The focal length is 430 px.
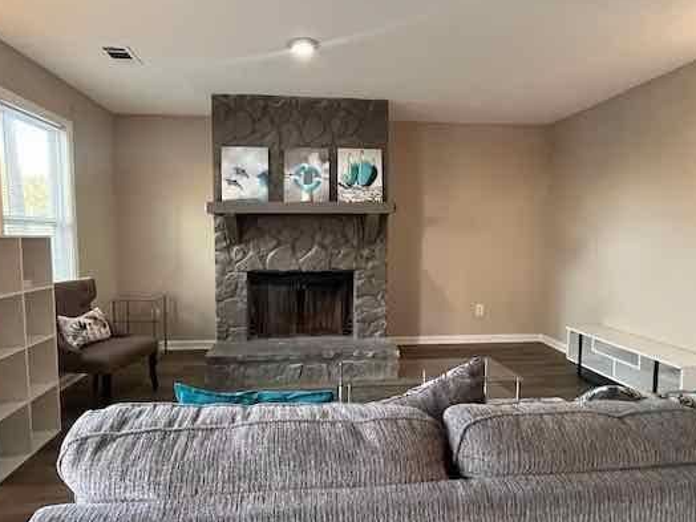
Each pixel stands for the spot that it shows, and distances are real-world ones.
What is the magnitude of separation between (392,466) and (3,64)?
3.33 meters

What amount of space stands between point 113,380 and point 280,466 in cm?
340

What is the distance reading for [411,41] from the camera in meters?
2.71

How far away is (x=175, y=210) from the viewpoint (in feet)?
14.4

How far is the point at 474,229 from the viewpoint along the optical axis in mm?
4796

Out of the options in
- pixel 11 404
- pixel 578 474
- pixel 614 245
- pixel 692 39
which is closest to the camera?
pixel 578 474

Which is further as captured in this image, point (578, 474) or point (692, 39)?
point (692, 39)

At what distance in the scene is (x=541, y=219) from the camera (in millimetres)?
4875

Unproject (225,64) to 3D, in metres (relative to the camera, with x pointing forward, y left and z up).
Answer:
(3.06, 0.87, 1.39)

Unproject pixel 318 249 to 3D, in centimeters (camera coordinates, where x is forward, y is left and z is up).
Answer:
(403, 28, 11)

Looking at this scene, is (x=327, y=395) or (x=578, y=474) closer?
(x=578, y=474)

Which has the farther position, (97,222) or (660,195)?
(97,222)

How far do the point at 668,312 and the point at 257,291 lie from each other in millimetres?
3429

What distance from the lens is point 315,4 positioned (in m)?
2.27

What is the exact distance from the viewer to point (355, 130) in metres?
3.96

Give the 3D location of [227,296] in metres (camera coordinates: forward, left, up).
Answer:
(3.92, 1.10, -0.33)

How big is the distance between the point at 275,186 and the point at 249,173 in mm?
260

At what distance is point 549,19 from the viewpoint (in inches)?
96.7

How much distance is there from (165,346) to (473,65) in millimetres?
3761

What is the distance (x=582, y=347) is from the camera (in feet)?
12.6

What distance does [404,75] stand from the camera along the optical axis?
3.28 metres

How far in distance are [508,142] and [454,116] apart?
784 millimetres

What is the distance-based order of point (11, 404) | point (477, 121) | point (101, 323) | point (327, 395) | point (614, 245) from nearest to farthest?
point (327, 395) → point (11, 404) → point (101, 323) → point (614, 245) → point (477, 121)
